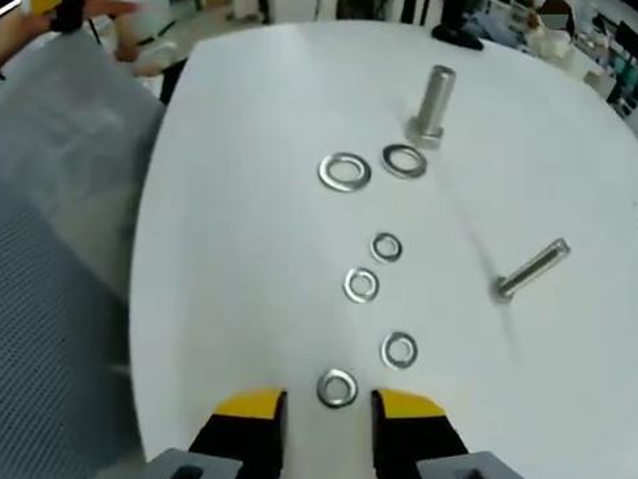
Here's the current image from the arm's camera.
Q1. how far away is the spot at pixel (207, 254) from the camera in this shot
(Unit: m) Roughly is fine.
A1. Looks like 0.15 m.

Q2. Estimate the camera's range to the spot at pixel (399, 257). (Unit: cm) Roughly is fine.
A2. 15 cm or so.

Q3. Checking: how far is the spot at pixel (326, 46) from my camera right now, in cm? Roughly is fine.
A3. Looks like 31 cm.

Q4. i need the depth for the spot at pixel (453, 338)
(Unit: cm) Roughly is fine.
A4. Maybe 13 cm.

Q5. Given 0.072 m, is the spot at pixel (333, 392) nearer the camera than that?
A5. No

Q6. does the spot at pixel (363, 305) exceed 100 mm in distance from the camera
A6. Yes

